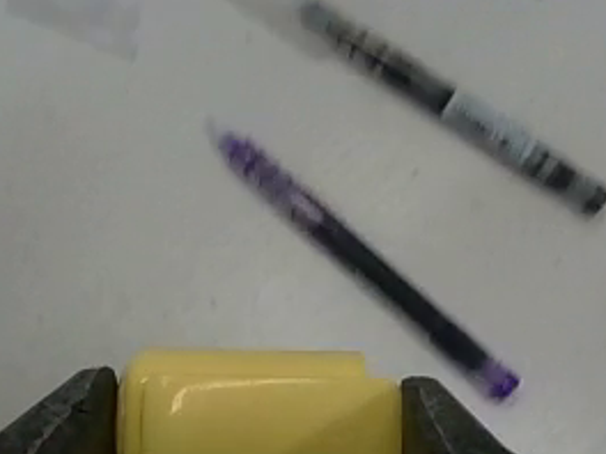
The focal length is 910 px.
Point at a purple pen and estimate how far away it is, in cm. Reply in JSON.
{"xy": [246, 159], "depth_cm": 27.4}
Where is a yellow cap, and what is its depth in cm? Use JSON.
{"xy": [210, 423], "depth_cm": 13.8}
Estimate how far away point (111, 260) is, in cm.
27.0
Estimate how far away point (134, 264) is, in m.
0.270
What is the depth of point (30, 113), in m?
0.276
